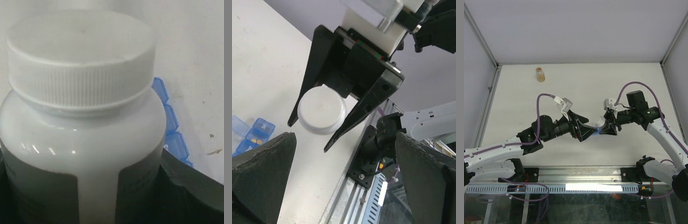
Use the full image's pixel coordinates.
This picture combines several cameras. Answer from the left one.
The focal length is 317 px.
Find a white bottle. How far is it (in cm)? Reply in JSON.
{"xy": [82, 151], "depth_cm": 7.7}
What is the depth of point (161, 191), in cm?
9.6
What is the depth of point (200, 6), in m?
0.357
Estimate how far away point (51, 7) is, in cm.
38.0
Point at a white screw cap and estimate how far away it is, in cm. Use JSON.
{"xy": [82, 66], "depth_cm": 6.8}
